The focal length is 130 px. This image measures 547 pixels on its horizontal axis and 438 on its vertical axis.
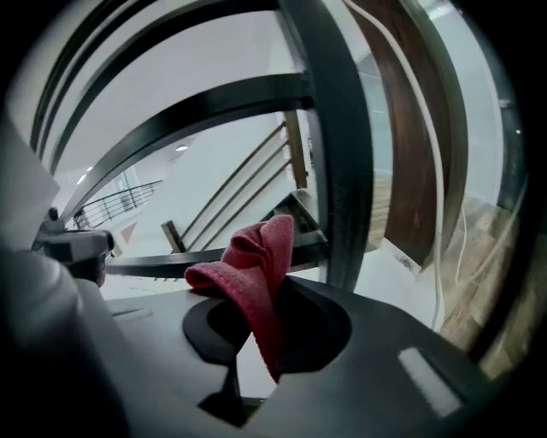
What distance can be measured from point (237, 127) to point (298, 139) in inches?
28.02

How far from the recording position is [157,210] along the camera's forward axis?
1.555 m

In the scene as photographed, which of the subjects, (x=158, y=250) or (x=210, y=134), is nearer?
(x=210, y=134)

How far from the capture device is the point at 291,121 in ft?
4.002

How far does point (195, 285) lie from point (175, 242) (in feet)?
7.217

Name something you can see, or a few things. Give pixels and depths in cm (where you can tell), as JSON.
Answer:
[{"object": "red cloth", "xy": [254, 262], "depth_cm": 8.5}, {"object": "handrail", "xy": [217, 104]}, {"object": "dark upright post", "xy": [342, 170]}]

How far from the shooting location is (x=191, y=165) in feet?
4.555

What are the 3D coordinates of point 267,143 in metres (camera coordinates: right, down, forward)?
(-0.059, -0.811, 1.390)

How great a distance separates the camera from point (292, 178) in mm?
1548

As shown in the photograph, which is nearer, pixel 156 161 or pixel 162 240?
pixel 162 240

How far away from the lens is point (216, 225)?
172.9 cm

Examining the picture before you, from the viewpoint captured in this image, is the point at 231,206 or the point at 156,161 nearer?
the point at 231,206

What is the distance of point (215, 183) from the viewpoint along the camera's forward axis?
150.6 cm

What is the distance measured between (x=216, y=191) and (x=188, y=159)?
53.7 cm

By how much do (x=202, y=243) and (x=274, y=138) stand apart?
180.3 centimetres

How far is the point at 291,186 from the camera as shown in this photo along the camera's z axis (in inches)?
62.17

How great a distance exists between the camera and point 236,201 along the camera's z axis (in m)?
1.623

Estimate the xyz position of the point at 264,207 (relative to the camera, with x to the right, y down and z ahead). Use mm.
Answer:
(-110, -75, 1655)
